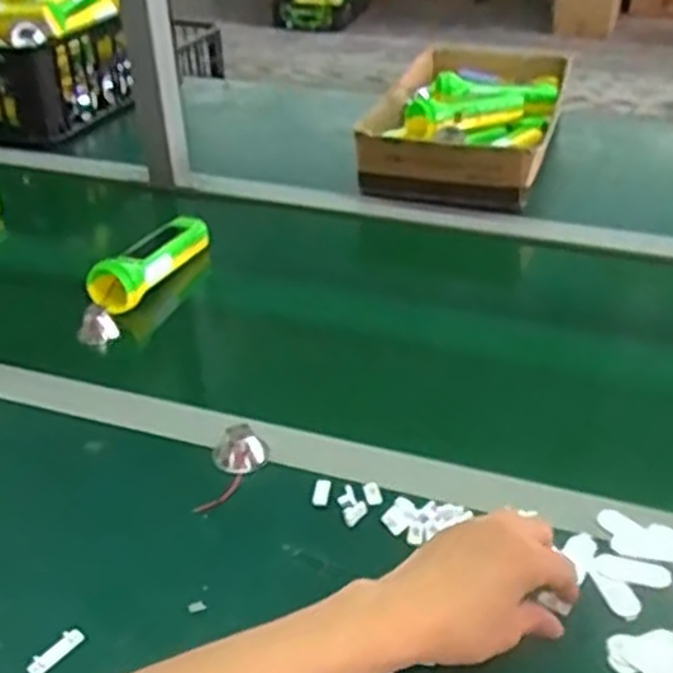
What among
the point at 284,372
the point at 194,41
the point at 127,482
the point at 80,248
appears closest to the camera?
the point at 127,482

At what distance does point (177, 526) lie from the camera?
2.027 feet

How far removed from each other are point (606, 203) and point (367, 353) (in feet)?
1.272

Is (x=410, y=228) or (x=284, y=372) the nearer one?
(x=410, y=228)

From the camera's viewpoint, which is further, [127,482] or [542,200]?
[542,200]

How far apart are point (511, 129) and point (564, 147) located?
22.9cm

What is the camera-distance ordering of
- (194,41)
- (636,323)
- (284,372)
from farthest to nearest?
1. (194,41)
2. (284,372)
3. (636,323)

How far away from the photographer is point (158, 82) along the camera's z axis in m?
1.130

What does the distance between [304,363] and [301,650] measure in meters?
0.828

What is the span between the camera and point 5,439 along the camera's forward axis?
2.385 ft

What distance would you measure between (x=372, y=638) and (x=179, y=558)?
202 mm

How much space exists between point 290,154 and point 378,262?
63.0cm

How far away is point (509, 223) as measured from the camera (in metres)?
1.093

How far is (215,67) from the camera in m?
2.444

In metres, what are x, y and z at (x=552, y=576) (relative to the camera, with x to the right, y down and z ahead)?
(0.127, 0.141, 0.489)

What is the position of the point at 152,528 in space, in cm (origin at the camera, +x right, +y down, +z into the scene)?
(-13.5, 14.1, 61.9)

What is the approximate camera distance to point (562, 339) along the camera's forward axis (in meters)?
1.049

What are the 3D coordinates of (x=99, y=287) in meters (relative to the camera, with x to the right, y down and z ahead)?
(-0.247, -0.050, 0.898)

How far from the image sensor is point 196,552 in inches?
23.52

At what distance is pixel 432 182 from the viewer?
3.593 ft

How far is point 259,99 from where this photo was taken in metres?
1.620

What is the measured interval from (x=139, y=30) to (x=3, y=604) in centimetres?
76.6

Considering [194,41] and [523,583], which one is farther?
[194,41]
